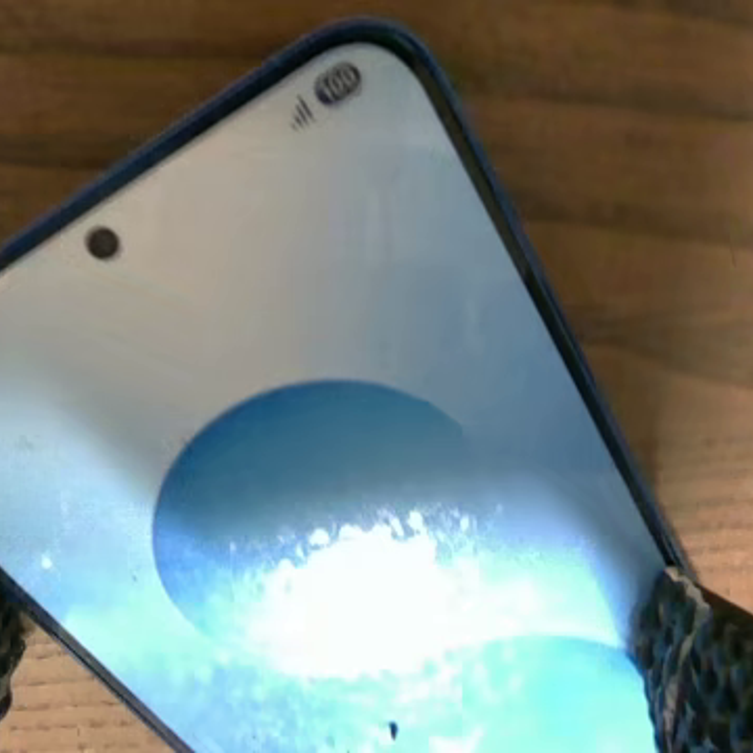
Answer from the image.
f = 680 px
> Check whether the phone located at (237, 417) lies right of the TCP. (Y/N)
N
